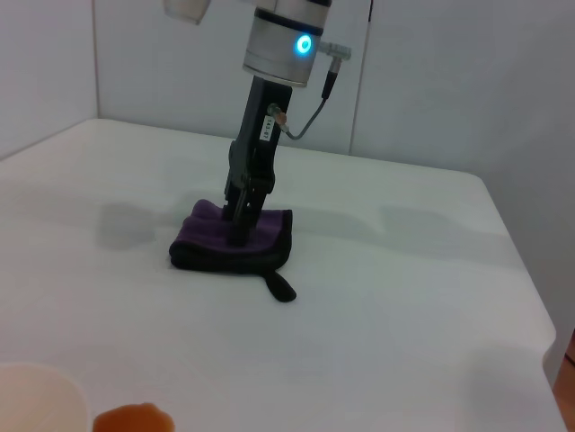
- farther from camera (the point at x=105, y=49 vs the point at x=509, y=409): the point at x=105, y=49
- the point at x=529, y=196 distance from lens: 0.81 m
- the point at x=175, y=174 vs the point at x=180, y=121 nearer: the point at x=175, y=174
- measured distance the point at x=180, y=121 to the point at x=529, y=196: 0.54 m
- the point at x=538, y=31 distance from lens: 0.72 m
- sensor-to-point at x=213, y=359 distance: 0.38 m
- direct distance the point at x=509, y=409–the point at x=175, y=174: 0.46 m
